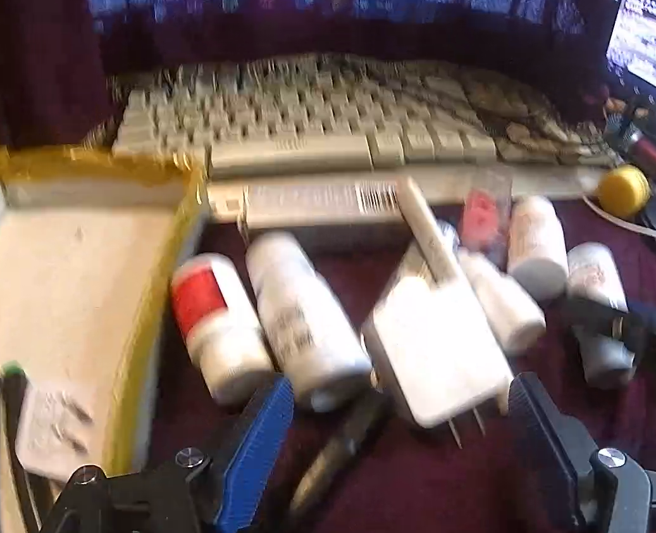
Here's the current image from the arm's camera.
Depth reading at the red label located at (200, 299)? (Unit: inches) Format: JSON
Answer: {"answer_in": 6}
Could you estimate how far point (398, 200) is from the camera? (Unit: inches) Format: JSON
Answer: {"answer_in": 8}
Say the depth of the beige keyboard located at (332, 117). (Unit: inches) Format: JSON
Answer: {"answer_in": 10}
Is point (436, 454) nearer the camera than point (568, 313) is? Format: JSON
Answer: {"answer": true}
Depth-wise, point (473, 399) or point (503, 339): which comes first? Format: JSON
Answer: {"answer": "point (473, 399)"}
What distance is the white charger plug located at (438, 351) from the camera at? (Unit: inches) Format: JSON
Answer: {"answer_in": 6}
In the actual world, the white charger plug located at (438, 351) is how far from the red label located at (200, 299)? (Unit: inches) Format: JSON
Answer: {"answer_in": 4}
